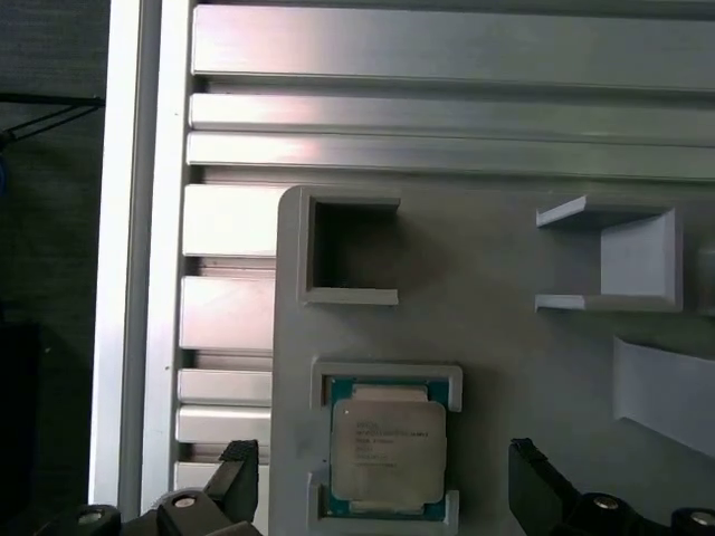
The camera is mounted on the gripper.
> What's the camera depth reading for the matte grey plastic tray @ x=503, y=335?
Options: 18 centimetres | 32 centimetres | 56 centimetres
18 centimetres
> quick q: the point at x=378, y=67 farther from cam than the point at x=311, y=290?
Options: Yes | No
Yes
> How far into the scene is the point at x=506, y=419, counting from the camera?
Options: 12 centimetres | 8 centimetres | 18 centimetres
18 centimetres
